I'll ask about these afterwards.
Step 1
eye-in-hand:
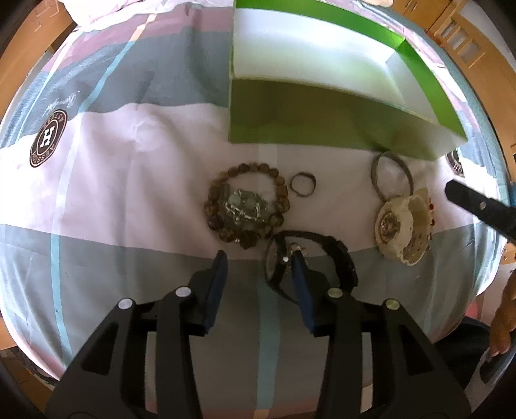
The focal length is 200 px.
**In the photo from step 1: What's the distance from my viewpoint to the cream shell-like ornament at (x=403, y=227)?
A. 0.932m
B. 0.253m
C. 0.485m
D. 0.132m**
D.

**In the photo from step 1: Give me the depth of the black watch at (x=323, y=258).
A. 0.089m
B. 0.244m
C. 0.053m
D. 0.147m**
D.

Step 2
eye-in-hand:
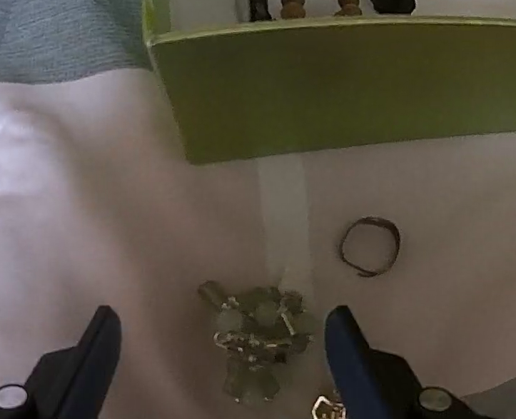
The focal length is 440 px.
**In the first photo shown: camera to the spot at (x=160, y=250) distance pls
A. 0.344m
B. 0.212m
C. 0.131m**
C.

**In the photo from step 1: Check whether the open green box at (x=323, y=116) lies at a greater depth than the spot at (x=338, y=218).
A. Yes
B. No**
B.

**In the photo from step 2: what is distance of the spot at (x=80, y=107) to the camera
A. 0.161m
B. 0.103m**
A.

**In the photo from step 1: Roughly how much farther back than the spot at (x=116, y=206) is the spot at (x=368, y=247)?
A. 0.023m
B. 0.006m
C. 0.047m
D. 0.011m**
A.

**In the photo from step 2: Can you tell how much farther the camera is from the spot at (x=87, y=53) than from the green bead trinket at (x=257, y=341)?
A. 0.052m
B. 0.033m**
B.

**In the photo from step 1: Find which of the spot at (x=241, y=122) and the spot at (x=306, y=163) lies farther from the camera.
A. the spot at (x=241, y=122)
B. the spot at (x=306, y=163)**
B.

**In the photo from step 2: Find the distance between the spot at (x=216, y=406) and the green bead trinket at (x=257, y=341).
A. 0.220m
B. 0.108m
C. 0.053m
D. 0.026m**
D.

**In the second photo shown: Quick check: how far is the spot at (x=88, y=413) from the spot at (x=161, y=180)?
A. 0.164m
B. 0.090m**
B.

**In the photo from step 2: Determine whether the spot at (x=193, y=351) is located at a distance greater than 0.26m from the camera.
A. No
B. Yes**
A.

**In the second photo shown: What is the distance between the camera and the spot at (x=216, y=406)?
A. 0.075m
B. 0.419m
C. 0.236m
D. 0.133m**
D.

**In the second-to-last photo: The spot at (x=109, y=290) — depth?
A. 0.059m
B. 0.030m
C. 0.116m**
C.

